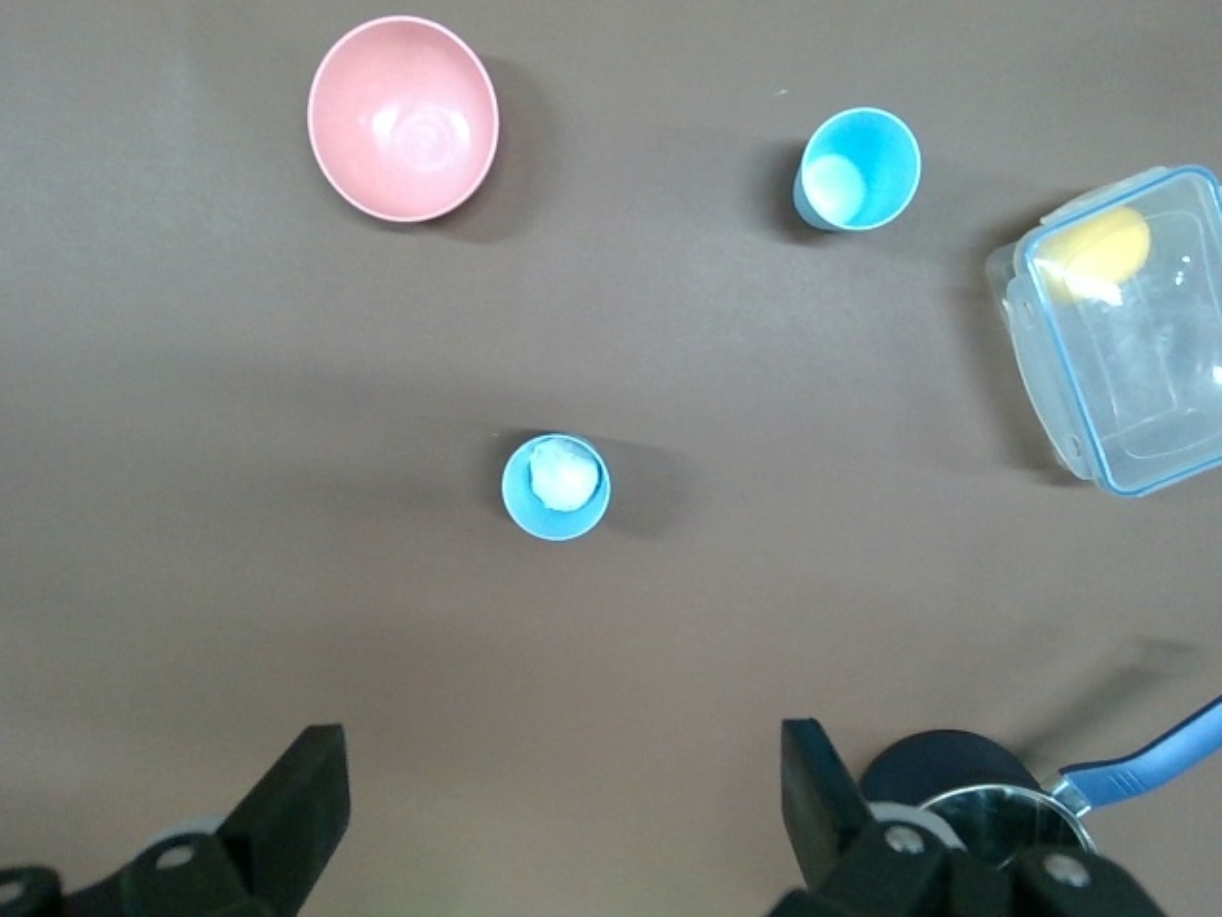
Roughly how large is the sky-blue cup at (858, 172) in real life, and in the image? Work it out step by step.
Actual span ≈ 8.1 cm
Endpoints: (858, 109), (858, 230)
Span in pixels = 230 − 109 = 121 px
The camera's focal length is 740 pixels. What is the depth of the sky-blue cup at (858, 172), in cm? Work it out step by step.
Distance = focal length × actual span / span in pixels = 740 × 8.1 / 121 = 49.5 cm
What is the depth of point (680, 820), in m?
0.66
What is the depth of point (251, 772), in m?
0.67
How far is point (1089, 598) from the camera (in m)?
0.60
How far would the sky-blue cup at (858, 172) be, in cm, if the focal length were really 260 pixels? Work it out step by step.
Distance = focal length × actual span / span in pixels = 260 × 8.1 / 121 = 17.4 cm
